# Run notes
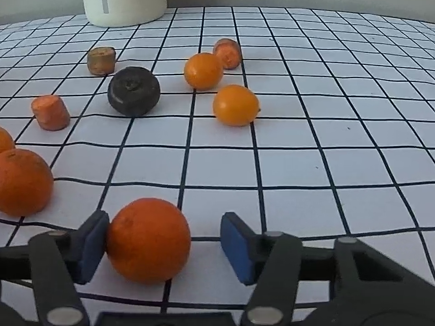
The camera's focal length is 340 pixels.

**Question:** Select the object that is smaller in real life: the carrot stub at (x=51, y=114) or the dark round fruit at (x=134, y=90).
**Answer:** carrot stub

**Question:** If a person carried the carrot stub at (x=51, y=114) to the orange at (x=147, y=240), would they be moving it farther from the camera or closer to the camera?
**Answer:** closer

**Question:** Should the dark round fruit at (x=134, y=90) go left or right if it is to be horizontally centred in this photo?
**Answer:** right

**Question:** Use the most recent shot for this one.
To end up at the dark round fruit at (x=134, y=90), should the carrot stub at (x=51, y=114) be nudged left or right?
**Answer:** right

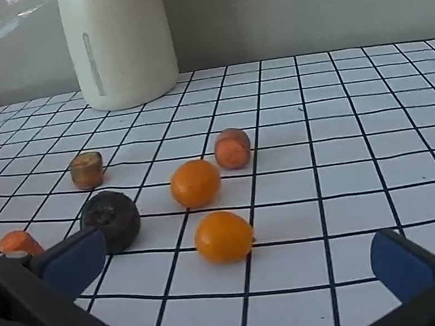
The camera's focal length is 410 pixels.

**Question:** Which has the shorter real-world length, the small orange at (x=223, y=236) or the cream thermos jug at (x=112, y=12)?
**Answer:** small orange

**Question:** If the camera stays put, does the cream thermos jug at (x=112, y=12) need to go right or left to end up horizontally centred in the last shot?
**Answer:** right

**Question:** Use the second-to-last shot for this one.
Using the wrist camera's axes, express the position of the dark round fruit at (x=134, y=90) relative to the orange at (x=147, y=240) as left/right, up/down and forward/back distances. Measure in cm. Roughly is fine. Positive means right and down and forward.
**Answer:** -2, -8, 13

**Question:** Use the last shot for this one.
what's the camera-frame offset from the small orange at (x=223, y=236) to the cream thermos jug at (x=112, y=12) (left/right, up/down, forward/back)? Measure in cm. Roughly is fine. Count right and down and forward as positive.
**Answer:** -14, -20, 21

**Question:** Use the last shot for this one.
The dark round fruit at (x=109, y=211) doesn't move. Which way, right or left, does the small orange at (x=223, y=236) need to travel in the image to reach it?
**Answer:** left

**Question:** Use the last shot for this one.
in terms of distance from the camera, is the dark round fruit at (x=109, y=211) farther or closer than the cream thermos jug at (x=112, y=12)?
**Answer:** closer

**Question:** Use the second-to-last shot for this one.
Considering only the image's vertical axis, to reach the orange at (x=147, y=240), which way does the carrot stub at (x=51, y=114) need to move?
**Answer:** down

